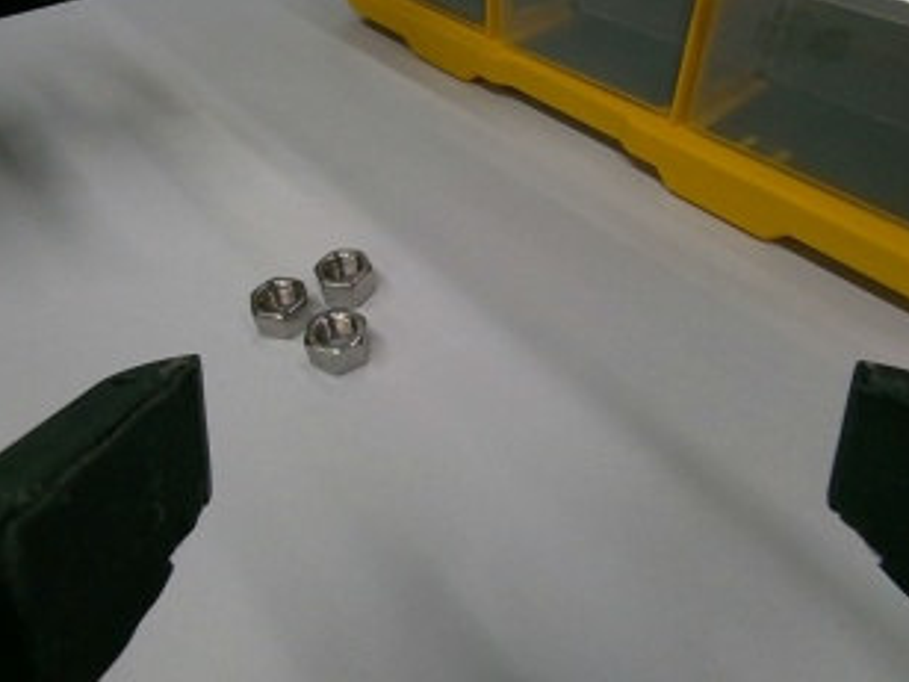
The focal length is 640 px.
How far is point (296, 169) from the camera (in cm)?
31.8
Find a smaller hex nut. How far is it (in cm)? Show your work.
Position in the image: (278, 299)
Endpoints: (252, 308), (311, 308)
Size in pixels = 311 - 252 = 59 px
True size ≈ 2.1 cm
Depth = focal length · true size / size in pixels = 640 · 2.1 / 59 = 22.8 cm
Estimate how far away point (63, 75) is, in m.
0.401
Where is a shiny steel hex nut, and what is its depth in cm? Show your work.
Position in the image: (334, 338)
Endpoints: (336, 308), (336, 373)
Size in pixels = 373 - 308 = 65 px
True size ≈ 2.4 cm
Depth = focal length · true size / size in pixels = 640 · 2.4 / 65 = 23.6 cm
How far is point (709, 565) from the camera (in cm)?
17.5
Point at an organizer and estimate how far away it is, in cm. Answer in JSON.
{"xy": [842, 104], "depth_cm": 22.9}
